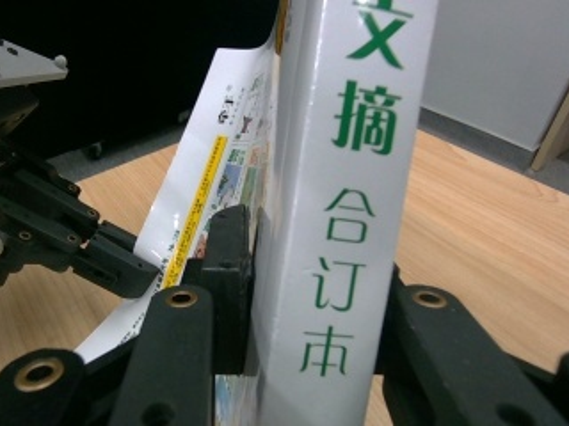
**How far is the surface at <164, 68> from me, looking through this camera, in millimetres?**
1351 mm.

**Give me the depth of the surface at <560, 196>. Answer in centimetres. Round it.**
35 cm.

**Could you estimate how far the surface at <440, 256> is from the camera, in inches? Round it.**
12 in.

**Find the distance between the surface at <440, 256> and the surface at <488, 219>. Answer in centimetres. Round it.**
7 cm.

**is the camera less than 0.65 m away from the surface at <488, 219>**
Yes.

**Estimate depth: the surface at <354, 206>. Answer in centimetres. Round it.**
6 cm.

